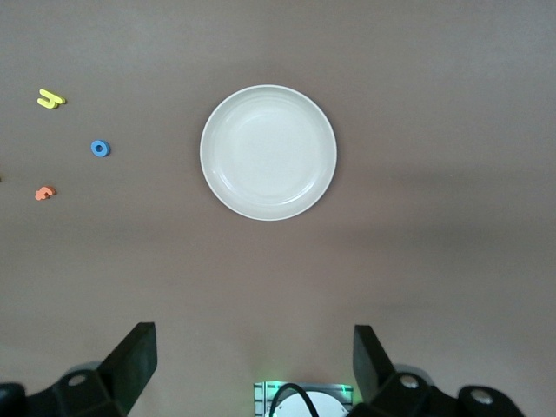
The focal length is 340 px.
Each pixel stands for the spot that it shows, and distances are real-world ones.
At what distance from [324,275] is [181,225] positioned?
10.09 inches

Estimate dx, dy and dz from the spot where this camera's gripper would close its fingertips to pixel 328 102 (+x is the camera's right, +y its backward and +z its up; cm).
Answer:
(8.1, -32.0, 21.4)

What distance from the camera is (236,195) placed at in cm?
52.6

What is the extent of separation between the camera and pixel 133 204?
55.0 cm

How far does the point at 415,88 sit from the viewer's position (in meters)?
0.471

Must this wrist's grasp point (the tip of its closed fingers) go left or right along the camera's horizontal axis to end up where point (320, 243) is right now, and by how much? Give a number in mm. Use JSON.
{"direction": "right", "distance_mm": 77}

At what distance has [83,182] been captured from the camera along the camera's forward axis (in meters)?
0.542

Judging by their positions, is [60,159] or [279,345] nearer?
[60,159]

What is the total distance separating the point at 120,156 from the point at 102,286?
0.807 ft

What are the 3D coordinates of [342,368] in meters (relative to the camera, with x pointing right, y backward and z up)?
(0.120, -0.641, -0.305)

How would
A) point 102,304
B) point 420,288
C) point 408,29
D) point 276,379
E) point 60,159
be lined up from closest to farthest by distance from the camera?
point 408,29 → point 60,159 → point 420,288 → point 102,304 → point 276,379

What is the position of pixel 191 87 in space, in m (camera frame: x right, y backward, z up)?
(-0.128, -0.485, 0.177)

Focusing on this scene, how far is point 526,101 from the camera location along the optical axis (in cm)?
47.1

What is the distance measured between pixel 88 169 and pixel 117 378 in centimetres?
50.4

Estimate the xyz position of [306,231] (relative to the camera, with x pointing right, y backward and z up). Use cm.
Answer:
(4.3, -55.1, -3.5)

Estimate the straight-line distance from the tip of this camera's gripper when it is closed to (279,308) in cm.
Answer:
45.4

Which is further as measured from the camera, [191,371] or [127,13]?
[191,371]

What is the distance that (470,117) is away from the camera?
0.481 metres

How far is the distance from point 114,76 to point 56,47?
0.088m

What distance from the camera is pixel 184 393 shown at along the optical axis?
26.83 inches

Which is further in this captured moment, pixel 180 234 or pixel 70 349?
pixel 70 349

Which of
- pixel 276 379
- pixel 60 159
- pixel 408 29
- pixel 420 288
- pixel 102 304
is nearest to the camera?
pixel 408 29

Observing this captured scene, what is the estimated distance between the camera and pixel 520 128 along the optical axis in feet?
1.584

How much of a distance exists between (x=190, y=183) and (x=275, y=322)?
0.292 m

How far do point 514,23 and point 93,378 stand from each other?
581mm

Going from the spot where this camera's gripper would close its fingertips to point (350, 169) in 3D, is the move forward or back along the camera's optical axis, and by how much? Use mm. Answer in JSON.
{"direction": "forward", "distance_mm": 351}

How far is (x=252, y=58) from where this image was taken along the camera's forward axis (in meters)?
0.468
